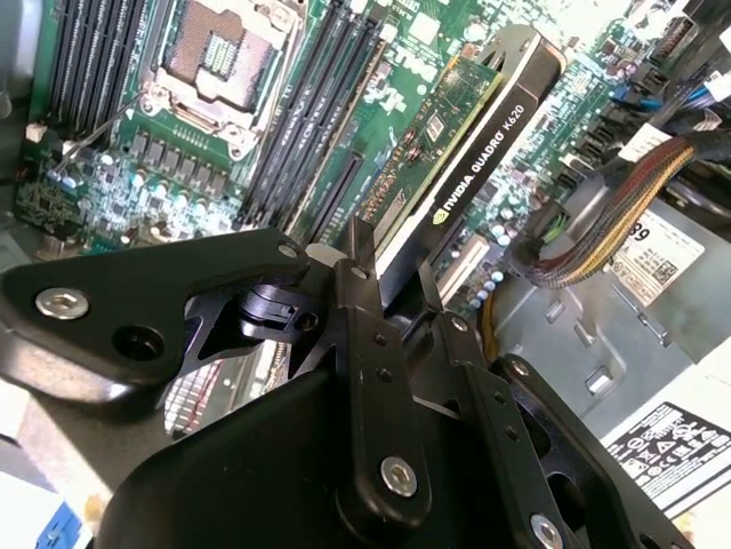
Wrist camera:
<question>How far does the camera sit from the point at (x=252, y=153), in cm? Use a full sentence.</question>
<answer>In this image, the depth of the point at (x=252, y=153) is roughly 28.3 cm.</answer>
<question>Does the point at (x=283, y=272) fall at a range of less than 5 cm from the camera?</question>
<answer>no</answer>
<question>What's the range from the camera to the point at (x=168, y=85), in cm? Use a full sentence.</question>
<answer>From where the picture was taken, the point at (x=168, y=85) is about 25.9 cm away.</answer>
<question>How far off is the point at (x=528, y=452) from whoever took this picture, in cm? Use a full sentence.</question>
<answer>Measured from the camera, the point at (x=528, y=452) is 8.1 cm away.</answer>
